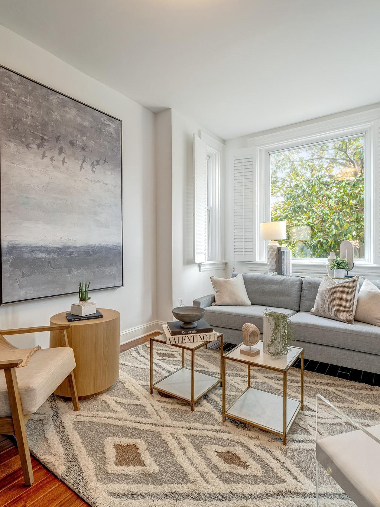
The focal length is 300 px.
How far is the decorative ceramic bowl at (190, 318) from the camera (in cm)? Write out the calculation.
Endpoints: (172, 312), (204, 312)
True size ≈ 22.9 cm
Size in the image = 204 - 172 = 32 px
Depth = focal length × true size / size in the image = 300 × 22.9 / 32 = 214.7 cm
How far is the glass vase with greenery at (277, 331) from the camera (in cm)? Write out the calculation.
Endpoints: (278, 312), (277, 358)
True size ≈ 28.0 cm
Size in the image = √((278 - 277)² + (358 - 312)²) = 46 px
Depth = focal length × true size / size in the image = 300 × 28.0 / 46 = 182.6 cm
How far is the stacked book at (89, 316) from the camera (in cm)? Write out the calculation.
Endpoints: (66, 317), (102, 314)
True size ≈ 27.3 cm
Size in the image = √((102 - 66)² + (317 - 314)²) = 36 px
Depth = focal length × true size / size in the image = 300 × 27.3 / 36 = 227.5 cm
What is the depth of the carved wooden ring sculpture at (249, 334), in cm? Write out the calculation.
Endpoints: (250, 323), (250, 346)
True size ≈ 14.7 cm
Size in the image = 346 - 323 = 23 px
Depth = focal length × true size / size in the image = 300 × 14.7 / 23 = 191.7 cm
